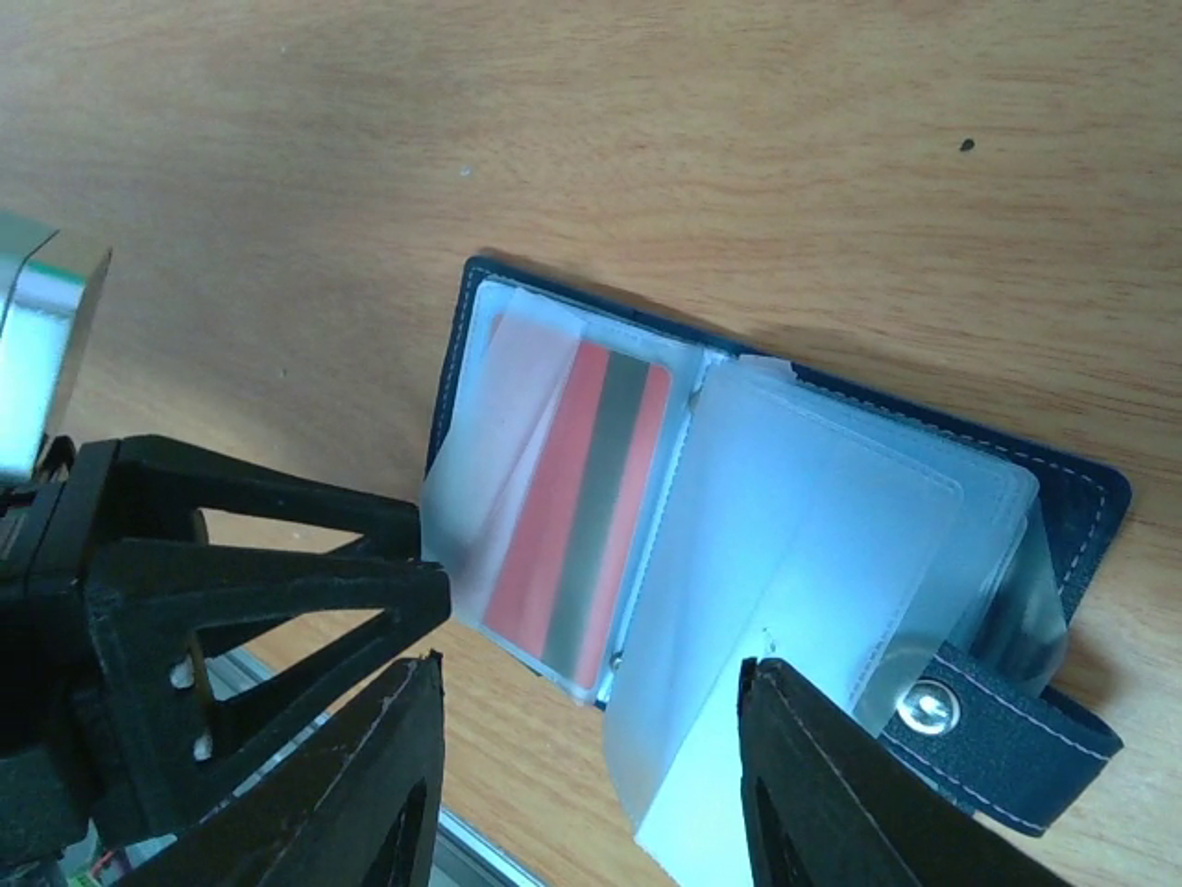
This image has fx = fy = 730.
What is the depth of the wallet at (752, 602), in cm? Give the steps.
Physical span ≈ 16.2 cm
Opposite edges: (424, 494), (1095, 715)
Apparent span = √((1095 − 424)² + (715 − 494)²) = 706 px
Depth = focal length × physical span ÷ apparent span = 730 × 16.2 ÷ 706 = 16.8 cm
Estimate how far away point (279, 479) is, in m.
0.196
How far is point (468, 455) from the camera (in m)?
0.198
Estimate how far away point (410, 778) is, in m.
0.084
